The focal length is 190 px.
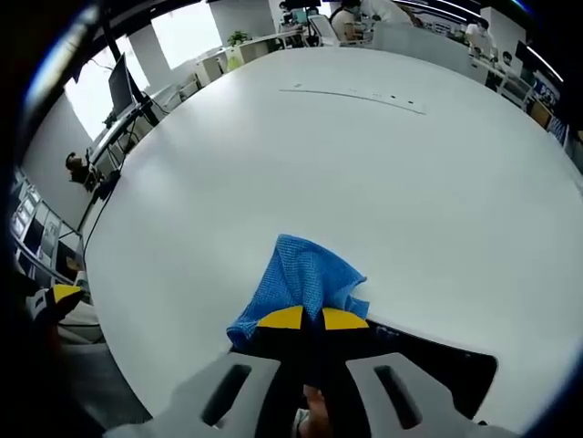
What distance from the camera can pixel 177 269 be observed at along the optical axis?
17.0 cm

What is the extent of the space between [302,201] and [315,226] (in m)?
0.031

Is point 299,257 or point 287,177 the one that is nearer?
point 299,257

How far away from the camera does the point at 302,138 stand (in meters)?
0.239

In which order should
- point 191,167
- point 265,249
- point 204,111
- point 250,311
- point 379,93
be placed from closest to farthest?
point 250,311 → point 265,249 → point 191,167 → point 379,93 → point 204,111

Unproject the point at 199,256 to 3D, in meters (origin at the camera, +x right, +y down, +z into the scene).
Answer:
(-0.105, 0.036, 0.173)

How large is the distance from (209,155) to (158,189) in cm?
10.9

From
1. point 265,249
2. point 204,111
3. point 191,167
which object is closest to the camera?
point 265,249

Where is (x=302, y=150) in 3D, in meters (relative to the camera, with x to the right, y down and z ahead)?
(0.001, -0.088, 0.226)

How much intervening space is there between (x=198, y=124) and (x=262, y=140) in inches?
8.79

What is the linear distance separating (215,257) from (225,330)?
0.231ft

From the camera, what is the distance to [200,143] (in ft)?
0.947

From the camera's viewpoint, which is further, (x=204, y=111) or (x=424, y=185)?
(x=204, y=111)

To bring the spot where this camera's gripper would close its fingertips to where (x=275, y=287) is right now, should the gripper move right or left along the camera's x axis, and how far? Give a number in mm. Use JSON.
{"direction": "left", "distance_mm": 29}

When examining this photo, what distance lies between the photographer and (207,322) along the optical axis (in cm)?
13.9

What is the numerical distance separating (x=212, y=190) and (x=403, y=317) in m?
0.240

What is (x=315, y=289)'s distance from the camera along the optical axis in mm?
109

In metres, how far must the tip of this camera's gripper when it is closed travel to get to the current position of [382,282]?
0.052

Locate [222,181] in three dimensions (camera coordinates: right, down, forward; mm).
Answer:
(-100, -51, 222)

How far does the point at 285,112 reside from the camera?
28.6 cm

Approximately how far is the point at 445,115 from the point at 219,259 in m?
0.429

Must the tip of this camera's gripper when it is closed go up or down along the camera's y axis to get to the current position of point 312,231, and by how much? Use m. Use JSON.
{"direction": "up", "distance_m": 0.047}

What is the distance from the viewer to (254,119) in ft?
0.966

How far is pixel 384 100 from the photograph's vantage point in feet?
0.901

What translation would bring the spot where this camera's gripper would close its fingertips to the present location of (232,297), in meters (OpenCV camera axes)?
(-0.071, 0.010, 0.020)

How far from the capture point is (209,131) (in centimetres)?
30.6
